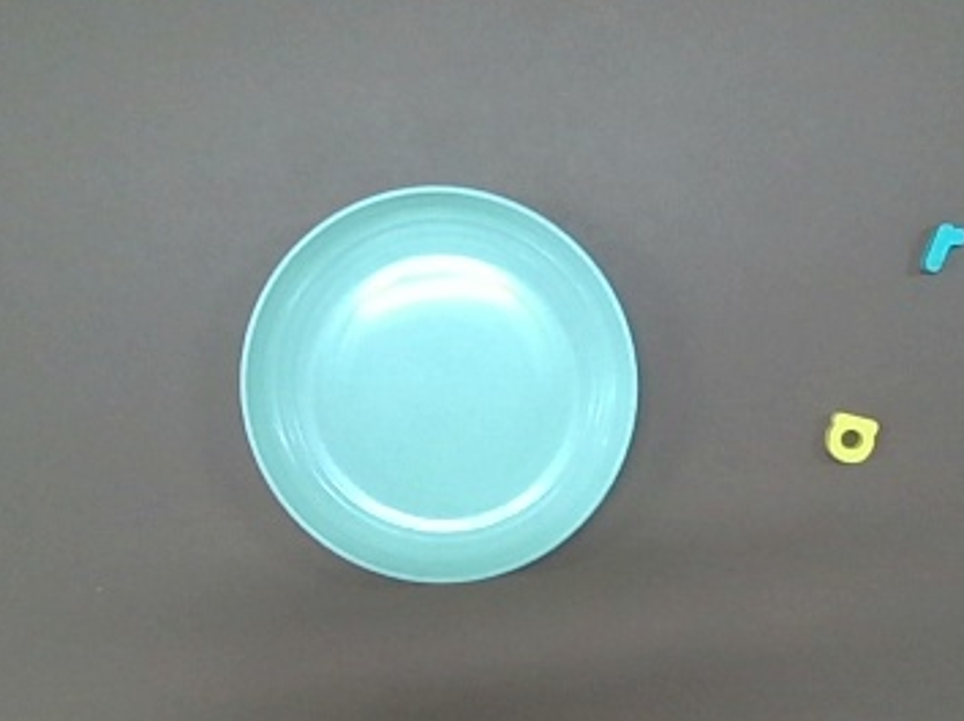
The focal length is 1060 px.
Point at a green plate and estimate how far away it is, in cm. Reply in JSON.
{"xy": [437, 363], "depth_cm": 54.4}
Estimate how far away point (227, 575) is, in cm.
56.4
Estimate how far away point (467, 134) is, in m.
0.532
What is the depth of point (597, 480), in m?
0.539
